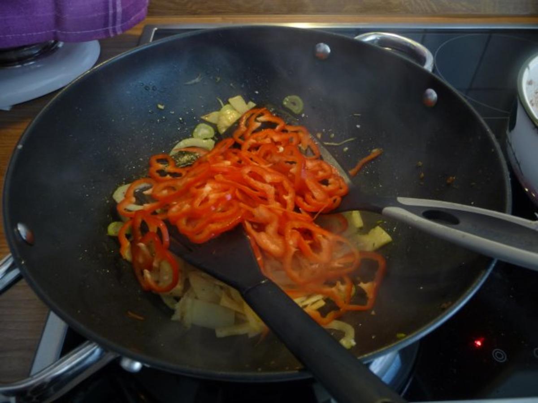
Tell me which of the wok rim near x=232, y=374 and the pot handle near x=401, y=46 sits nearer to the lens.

The wok rim is closest.

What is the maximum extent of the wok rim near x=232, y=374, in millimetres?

Roughly 303 mm.

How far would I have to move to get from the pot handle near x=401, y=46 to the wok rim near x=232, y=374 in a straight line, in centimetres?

~36.8 cm

